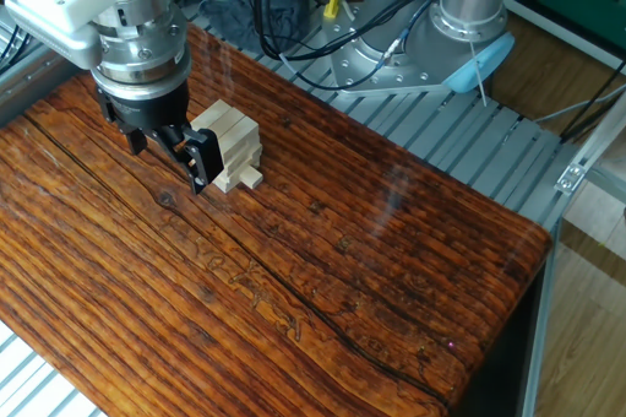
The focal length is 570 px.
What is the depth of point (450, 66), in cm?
87.5
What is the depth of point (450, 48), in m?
0.849
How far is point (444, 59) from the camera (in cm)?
87.3
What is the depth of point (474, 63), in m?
0.847
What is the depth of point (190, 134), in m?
0.545
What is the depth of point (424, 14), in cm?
88.5
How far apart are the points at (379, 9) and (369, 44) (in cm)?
7.8
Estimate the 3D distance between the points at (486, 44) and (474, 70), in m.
0.039
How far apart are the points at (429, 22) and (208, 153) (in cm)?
48.6
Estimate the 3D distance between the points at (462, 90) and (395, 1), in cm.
17.6
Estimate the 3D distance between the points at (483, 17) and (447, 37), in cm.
5.7
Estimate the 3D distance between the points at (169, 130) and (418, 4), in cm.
53.8
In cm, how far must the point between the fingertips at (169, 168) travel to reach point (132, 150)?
4.7
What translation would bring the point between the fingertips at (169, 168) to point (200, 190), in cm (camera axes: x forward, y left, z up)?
-3.0, -3.9, -2.7
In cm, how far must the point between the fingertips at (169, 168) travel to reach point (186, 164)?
7.4
